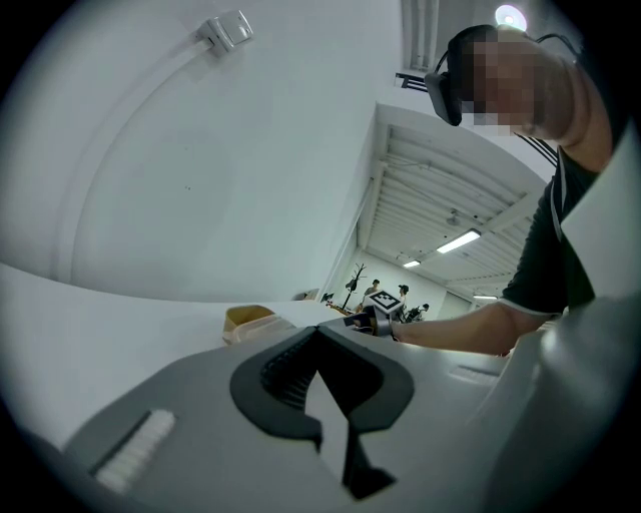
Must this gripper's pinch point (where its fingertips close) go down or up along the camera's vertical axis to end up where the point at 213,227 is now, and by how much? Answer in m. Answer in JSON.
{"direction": "up", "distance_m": 0.121}

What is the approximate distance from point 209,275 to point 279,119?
486 mm

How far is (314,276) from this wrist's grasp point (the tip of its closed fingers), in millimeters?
1285

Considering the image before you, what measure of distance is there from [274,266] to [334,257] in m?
1.232

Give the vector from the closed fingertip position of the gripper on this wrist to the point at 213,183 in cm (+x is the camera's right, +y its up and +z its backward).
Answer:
(-24.6, 21.4, -17.3)

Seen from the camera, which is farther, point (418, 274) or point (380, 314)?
point (418, 274)

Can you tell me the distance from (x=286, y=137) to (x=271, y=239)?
14.31 inches

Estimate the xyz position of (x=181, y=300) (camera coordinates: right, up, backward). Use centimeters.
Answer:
(-35.5, -11.7, -30.3)

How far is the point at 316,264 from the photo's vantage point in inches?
50.51

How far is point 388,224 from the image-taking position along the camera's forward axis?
139.79 inches

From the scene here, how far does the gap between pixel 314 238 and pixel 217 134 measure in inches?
31.27

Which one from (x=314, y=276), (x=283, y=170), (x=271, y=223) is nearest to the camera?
(x=283, y=170)

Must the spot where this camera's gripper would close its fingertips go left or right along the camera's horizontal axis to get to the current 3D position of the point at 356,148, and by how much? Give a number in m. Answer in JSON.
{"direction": "right", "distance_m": 0.264}

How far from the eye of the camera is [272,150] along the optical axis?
15.12 inches

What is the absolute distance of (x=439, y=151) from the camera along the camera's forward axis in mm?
1224

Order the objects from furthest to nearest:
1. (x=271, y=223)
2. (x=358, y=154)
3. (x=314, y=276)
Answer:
(x=314, y=276), (x=358, y=154), (x=271, y=223)

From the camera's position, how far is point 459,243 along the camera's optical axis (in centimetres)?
203.6

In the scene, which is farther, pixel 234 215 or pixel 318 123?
pixel 318 123

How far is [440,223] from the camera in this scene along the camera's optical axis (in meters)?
2.391

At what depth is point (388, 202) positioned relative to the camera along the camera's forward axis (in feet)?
8.837

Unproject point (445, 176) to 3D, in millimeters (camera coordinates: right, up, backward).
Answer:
(1576, 981, -1446)

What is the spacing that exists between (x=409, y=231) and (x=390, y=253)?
204.3cm

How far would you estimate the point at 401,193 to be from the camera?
226.6 centimetres

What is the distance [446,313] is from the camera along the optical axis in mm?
4516

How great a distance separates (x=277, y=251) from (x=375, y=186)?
2.124 m

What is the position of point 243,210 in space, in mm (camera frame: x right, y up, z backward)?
(-213, 125, -394)

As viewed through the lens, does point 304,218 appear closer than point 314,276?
Yes
